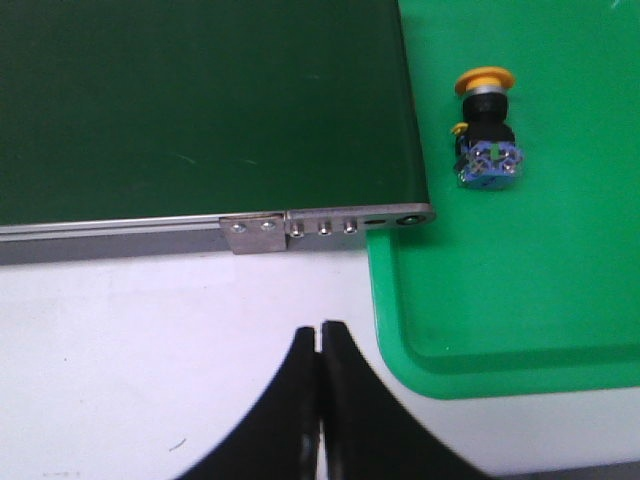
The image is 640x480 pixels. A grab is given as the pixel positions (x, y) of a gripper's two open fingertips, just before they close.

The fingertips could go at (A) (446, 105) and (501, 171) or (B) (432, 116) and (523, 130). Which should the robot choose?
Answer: B

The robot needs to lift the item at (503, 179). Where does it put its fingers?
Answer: [[448, 84], [517, 192]]

